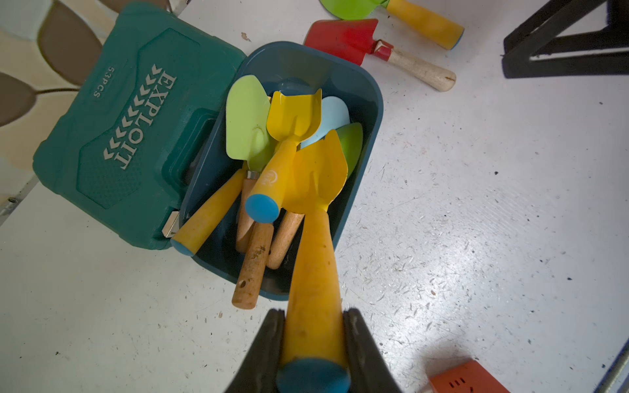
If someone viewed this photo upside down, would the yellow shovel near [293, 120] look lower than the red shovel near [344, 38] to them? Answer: no
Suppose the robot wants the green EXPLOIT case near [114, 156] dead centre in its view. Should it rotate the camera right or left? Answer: left
